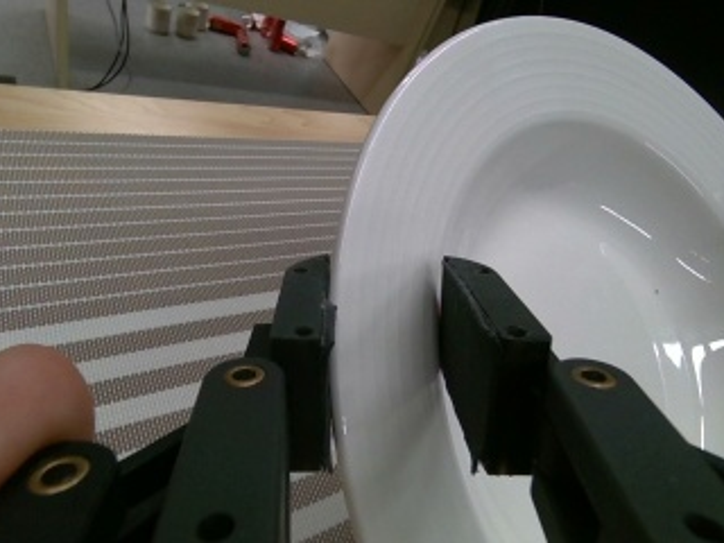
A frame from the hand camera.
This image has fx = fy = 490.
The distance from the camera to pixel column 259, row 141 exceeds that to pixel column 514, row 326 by 308 mm.
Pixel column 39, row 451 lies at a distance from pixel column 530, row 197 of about 145 mm.
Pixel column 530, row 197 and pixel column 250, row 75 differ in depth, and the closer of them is pixel column 530, row 197.
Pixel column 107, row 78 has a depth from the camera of 1539 mm.
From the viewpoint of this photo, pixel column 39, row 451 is 60 mm away.
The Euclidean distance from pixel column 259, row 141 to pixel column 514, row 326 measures 343 mm.
